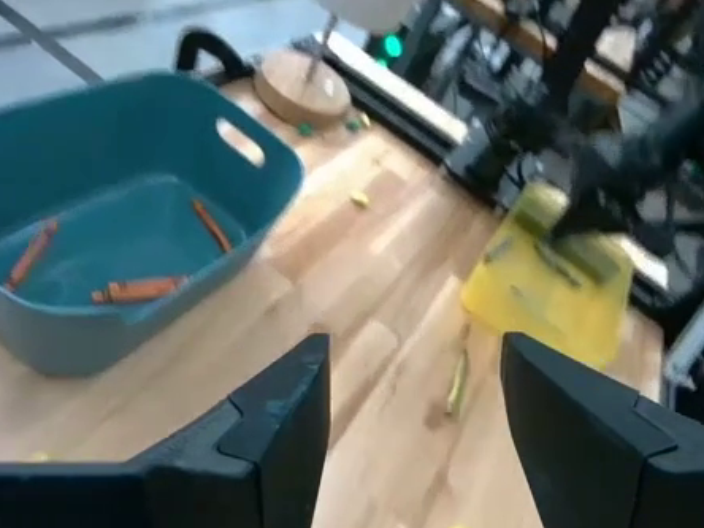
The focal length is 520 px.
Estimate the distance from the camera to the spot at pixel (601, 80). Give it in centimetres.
155.9 centimeters.
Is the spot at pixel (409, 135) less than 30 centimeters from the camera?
No.
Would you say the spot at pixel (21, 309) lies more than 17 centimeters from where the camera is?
Yes.
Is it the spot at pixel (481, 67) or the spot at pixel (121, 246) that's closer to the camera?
The spot at pixel (121, 246).
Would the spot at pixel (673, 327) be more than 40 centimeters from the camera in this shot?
Yes.
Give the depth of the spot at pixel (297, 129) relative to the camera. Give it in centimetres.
73.6 centimeters.
